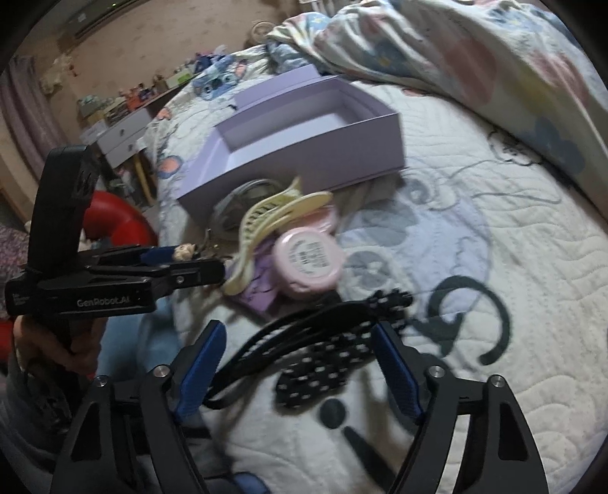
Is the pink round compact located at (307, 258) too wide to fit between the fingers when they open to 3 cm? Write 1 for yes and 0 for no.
1
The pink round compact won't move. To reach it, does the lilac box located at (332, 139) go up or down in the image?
Down.
